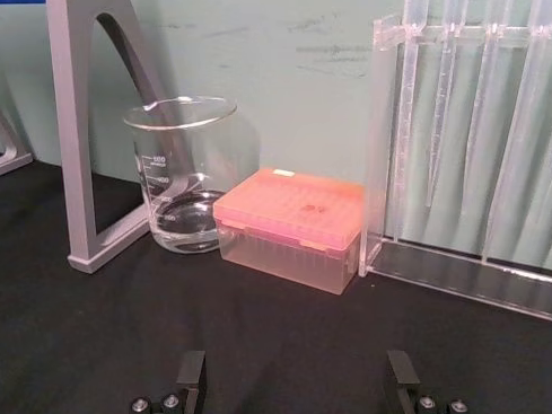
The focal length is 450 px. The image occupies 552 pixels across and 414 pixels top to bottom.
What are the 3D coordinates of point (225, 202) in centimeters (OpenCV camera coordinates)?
(-4.1, -0.3, 36.4)

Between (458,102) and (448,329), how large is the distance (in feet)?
0.531

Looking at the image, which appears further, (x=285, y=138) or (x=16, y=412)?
(x=285, y=138)

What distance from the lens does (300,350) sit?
288mm

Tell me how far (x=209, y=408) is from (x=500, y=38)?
0.915ft

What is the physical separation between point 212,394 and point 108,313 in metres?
0.115

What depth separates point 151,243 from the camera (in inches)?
16.24

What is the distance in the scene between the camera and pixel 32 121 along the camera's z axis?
0.583 m

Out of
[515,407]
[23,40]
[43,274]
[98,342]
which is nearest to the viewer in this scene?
[515,407]

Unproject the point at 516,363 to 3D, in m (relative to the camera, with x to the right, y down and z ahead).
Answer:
(0.147, 0.096, 0.267)

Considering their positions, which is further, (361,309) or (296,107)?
(296,107)

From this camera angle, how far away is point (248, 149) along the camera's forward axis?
43.7 centimetres

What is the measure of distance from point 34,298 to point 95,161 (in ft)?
0.817

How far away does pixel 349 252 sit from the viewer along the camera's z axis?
1.063 ft

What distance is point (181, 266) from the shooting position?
0.376m

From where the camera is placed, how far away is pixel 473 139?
0.327 m

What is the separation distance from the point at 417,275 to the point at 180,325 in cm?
18.5

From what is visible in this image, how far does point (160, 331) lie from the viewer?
12.17 inches

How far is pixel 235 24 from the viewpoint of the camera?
1.264ft

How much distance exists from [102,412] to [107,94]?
0.353 m

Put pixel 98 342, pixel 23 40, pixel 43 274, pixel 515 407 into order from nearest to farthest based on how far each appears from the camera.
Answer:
pixel 515 407 → pixel 98 342 → pixel 43 274 → pixel 23 40

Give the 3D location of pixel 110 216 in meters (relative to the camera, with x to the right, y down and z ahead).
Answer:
(-0.173, 0.010, 0.461)
